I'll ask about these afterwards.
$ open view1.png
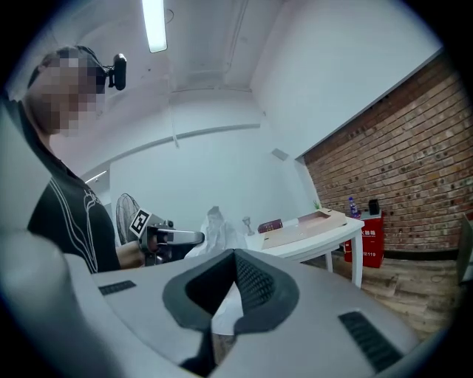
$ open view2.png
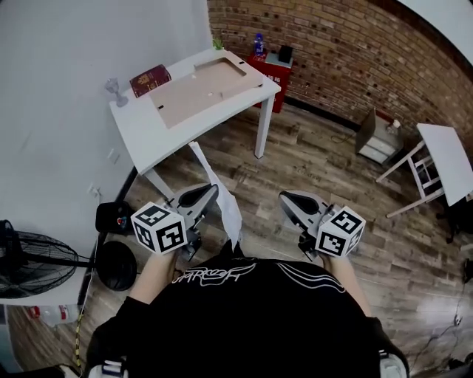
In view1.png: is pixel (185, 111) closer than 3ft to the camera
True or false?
False.
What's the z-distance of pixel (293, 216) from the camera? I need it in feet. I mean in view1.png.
5
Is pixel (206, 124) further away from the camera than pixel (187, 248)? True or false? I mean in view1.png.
True.
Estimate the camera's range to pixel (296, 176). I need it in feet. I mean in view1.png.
5
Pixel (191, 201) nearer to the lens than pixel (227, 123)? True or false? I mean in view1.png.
True.
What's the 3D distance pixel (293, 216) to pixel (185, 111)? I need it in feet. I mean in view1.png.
7
